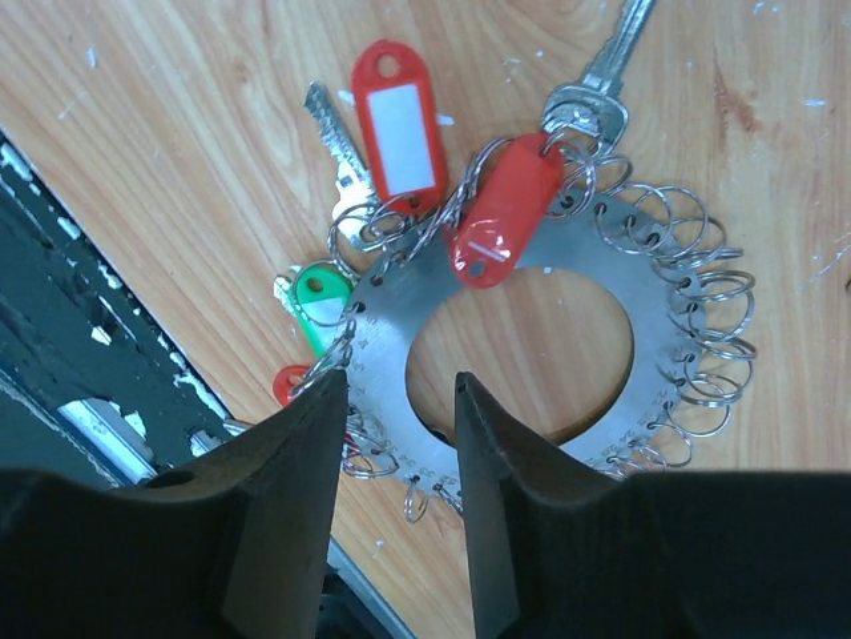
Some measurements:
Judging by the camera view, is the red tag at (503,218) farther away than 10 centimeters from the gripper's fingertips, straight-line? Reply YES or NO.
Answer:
NO.
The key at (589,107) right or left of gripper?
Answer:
Right.
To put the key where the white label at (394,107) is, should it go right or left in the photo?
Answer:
Left.
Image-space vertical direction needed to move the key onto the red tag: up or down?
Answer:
Down.
